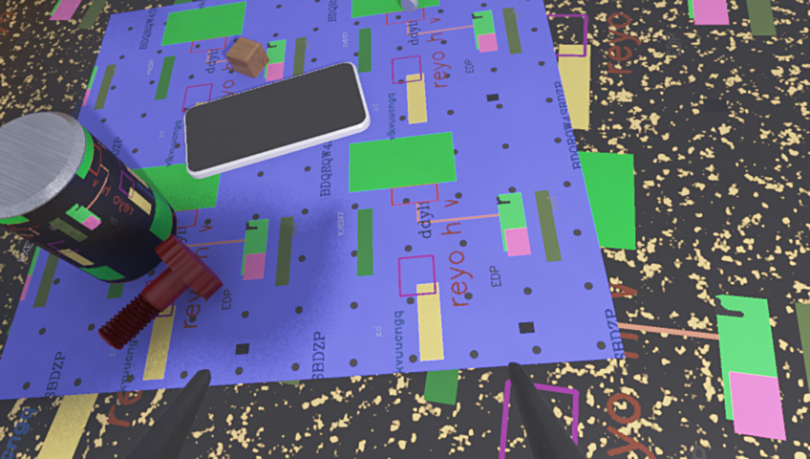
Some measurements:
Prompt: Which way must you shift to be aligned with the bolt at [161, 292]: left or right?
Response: Left

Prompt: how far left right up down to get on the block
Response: Left 10.8 cm, up 5.5 cm

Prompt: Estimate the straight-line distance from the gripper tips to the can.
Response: 23.4 cm

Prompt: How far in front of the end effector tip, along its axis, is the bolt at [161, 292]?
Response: 16.6 cm

